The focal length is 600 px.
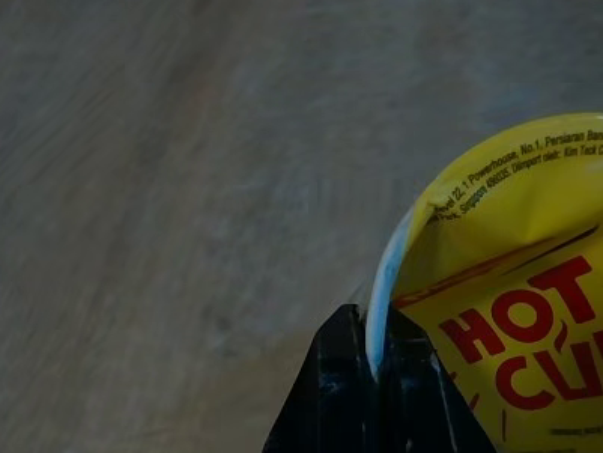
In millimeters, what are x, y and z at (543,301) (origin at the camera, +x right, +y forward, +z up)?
(48, 118, -15)

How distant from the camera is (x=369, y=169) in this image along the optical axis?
298 millimetres

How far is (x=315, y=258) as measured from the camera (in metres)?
0.281

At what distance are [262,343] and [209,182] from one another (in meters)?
0.086

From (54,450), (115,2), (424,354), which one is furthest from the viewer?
(115,2)

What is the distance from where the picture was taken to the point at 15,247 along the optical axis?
0.968 ft

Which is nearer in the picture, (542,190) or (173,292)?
(542,190)

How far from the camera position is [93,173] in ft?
1.019

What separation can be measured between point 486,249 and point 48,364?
0.722ft

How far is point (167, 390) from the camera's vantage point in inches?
10.26

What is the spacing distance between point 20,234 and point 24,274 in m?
0.022

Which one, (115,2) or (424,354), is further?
(115,2)

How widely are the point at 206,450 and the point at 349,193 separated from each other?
132 millimetres

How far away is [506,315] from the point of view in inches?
4.78

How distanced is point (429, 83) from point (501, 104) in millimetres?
38

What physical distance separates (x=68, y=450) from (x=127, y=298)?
6.8cm

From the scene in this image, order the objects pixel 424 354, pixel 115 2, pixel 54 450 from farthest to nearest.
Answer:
pixel 115 2, pixel 54 450, pixel 424 354

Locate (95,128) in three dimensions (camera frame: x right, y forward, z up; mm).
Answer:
(-106, 322, 50)

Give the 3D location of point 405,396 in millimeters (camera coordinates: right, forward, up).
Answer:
(13, 76, -21)

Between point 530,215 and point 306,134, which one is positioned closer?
point 530,215

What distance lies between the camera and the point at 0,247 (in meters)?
0.296

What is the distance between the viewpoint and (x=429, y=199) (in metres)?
0.111

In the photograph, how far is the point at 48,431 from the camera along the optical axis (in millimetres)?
257
